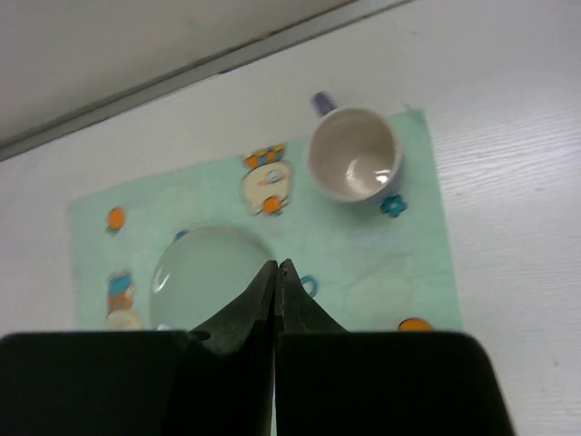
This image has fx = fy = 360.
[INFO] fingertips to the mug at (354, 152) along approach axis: 173 mm.
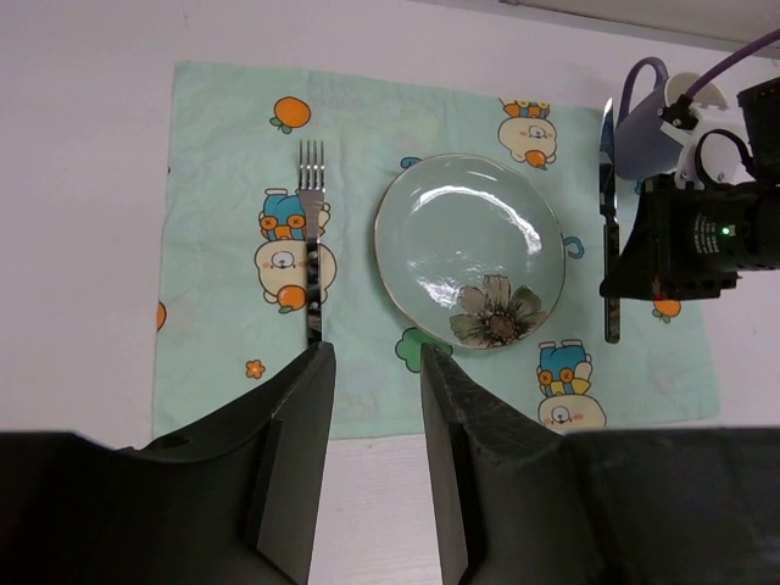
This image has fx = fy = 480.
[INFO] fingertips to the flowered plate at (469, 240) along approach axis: 263 mm.
